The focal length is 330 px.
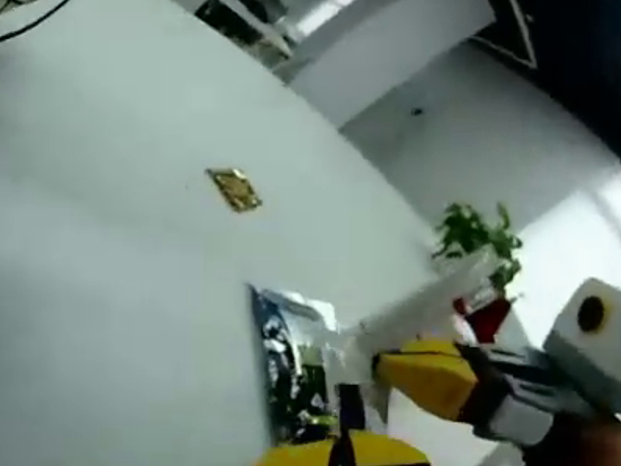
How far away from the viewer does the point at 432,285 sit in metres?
0.298

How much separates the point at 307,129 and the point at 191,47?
39.1 centimetres

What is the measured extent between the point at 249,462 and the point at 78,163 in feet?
0.832

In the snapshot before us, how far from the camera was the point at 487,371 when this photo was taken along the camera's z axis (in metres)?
0.144

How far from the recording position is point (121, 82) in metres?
0.326

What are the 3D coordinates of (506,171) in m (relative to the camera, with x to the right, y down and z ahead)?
(1.704, -0.604, 2.541)

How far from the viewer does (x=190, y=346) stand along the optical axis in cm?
20.1

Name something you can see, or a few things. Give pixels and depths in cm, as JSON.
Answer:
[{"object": "white table", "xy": [47, 316], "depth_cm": 13.4}]

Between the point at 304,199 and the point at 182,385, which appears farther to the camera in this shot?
the point at 304,199

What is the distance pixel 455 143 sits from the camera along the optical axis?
2.948 meters

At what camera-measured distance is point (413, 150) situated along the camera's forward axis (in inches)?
126.57

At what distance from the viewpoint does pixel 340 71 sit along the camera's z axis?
276.4 cm

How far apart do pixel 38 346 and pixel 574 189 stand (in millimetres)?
3053

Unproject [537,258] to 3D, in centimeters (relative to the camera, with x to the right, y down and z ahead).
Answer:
(175.1, 13.7, 213.7)

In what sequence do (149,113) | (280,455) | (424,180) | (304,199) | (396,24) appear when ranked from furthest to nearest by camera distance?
(424,180) → (396,24) → (304,199) → (149,113) → (280,455)

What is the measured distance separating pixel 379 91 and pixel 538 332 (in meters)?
2.555

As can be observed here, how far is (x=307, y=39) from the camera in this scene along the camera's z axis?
114.38 inches

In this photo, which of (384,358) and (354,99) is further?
(354,99)
